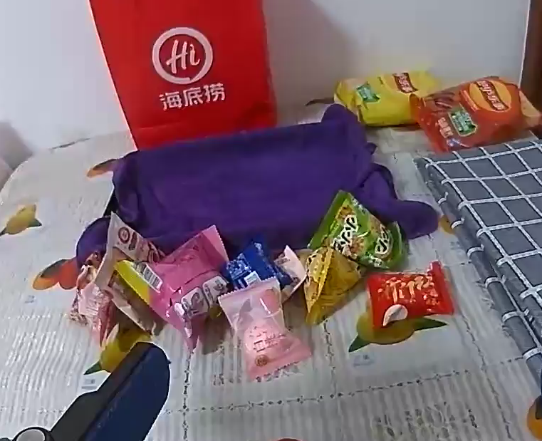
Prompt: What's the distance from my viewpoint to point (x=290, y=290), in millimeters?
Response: ~393 millimeters.

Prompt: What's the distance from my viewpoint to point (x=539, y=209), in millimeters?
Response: ~407 millimeters.

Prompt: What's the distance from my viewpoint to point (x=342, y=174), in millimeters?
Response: ~544 millimeters.

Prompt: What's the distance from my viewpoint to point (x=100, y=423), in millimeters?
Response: ~81 millimeters.

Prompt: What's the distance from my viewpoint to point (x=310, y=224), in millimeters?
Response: ~445 millimeters.

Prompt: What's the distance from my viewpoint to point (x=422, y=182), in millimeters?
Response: ~515 millimeters.

